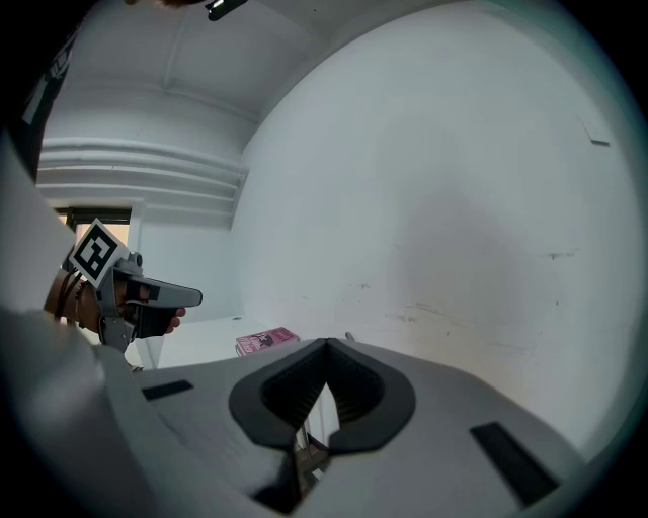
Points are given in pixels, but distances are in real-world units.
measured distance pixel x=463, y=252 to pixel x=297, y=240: 590 millimeters.
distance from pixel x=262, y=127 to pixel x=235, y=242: 1120 millimeters.
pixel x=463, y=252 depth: 271 millimeters.
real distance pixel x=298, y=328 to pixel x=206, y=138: 2212 millimeters.
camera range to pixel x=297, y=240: 669 millimeters.
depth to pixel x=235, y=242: 1366 millimeters.
